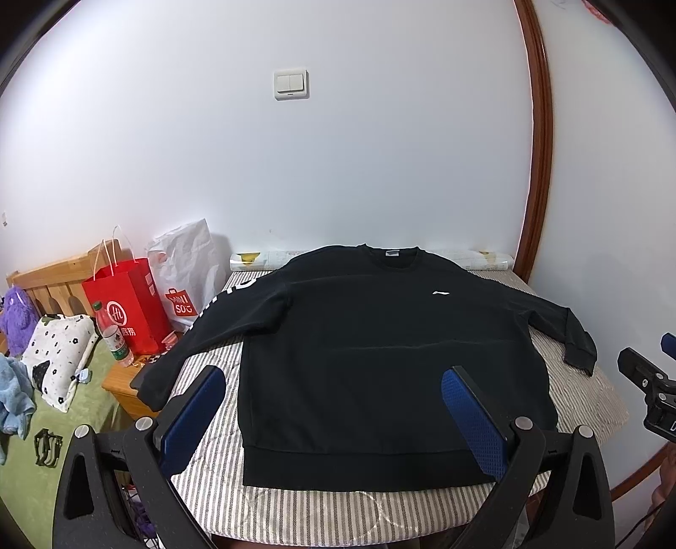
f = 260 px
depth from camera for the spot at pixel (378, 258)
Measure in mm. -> 689
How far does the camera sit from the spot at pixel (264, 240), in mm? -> 717
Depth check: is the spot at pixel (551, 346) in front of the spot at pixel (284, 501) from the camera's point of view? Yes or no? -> no
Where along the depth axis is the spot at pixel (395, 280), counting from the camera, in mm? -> 641
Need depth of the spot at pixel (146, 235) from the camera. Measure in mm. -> 669
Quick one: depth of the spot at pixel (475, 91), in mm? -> 512
